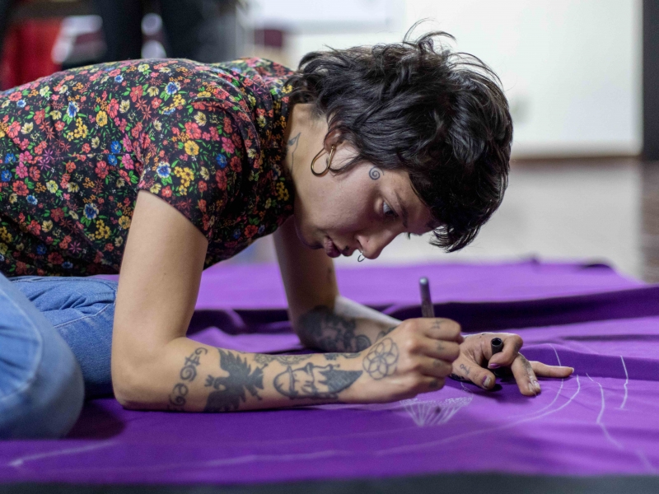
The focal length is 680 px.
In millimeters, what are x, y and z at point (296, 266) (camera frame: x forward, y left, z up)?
(1370, 68, -39)

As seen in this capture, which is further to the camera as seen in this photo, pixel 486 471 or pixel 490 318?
pixel 490 318

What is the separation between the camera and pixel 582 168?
613 centimetres

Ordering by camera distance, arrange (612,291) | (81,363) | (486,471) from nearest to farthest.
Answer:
1. (486,471)
2. (81,363)
3. (612,291)

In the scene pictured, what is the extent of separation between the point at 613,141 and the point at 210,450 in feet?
21.4

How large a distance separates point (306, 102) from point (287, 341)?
1.95 feet

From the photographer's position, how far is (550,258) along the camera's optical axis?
2.49m

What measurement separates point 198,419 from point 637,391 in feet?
2.18

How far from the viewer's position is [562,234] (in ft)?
10.1

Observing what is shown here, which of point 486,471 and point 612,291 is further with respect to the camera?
point 612,291

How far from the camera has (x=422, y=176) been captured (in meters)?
0.97

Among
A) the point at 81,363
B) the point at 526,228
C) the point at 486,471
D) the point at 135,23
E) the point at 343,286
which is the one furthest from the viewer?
the point at 526,228

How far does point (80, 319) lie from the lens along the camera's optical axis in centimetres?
107

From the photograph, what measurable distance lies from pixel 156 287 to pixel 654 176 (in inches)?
193

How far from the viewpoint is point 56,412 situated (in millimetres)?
827

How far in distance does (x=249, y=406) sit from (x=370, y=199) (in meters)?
0.34

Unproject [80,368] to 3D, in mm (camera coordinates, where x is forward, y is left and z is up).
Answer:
(947, 349, -170)

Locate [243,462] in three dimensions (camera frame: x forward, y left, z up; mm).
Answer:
(752, 96, -239)

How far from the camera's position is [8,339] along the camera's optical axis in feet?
2.66

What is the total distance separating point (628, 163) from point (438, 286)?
194 inches

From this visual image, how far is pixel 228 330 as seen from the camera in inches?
61.5

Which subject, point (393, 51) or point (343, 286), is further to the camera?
point (343, 286)

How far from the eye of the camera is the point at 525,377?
1.04 m
